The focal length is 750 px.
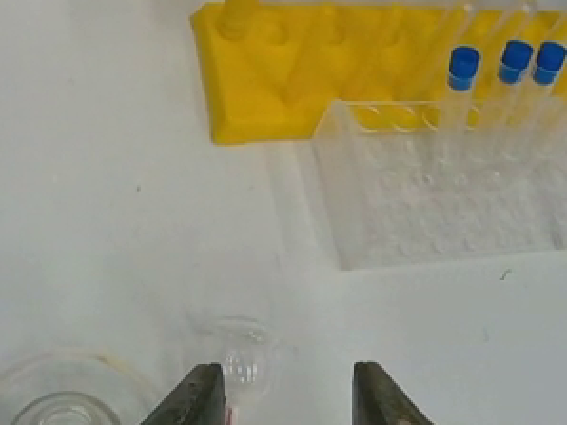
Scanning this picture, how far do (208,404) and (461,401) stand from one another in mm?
251

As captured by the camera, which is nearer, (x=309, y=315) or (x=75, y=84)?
(x=309, y=315)

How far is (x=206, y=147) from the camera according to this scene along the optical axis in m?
0.372

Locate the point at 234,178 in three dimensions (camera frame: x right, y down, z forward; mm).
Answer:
(-24, -16, 369)

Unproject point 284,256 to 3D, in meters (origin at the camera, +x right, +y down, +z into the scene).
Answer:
(0.001, 0.021, 0.356)

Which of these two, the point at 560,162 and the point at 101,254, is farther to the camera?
the point at 560,162

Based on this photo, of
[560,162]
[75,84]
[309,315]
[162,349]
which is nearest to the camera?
[162,349]

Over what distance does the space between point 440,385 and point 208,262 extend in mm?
124

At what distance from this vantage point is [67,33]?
38.2 centimetres

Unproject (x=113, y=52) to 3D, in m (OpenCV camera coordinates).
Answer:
(-0.085, -0.080, 0.384)

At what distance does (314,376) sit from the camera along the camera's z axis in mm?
332

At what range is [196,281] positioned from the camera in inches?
13.35

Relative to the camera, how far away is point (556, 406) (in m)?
0.356

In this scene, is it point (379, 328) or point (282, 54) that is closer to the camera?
point (379, 328)

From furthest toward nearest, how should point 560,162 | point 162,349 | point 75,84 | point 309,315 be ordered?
point 560,162 > point 75,84 > point 309,315 > point 162,349

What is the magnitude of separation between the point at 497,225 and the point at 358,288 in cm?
8.7

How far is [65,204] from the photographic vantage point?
0.340 metres

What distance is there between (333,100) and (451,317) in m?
0.125

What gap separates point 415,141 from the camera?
0.393 m

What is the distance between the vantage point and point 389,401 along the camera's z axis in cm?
11.6

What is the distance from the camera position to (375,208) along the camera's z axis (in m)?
0.379

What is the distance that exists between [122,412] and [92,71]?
17.0cm

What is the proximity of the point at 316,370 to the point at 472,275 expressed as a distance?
10.1 cm
